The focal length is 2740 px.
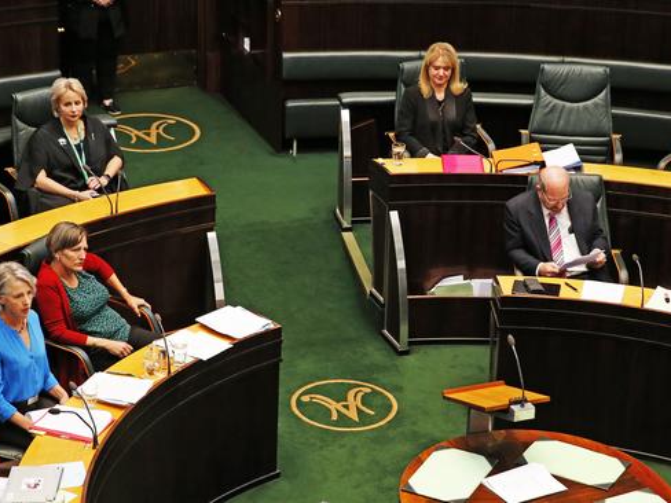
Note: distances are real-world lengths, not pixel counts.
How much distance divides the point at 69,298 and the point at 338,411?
196 centimetres

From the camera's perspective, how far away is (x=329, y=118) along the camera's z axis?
20.7 m

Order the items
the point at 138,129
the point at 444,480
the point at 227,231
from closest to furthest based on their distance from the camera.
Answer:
the point at 444,480 < the point at 227,231 < the point at 138,129

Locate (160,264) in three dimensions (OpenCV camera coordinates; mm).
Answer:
(-941, 70, 14712)

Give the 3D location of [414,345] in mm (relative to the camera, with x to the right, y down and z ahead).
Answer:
(457, 545, 15855)

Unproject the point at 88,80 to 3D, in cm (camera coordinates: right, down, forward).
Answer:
(-198, -137, 2197)

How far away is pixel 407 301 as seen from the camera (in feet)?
51.0

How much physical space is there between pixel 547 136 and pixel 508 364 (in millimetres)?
4663

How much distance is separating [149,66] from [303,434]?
33.1ft

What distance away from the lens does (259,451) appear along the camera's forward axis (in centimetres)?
1298

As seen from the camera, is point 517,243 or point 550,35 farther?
point 550,35

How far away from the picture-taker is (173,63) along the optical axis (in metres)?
23.7

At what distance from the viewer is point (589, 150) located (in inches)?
713

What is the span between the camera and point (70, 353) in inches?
508

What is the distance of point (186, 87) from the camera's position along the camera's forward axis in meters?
23.8

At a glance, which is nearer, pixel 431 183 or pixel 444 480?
pixel 444 480

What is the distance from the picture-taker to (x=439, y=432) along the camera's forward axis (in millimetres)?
14083

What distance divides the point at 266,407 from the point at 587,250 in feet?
9.00

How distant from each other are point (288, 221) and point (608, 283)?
5.34 m

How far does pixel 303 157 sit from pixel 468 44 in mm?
1545

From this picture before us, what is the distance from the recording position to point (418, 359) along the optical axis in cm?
1555

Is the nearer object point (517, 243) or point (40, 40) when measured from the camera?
point (517, 243)

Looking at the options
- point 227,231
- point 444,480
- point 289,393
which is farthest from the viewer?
point 227,231
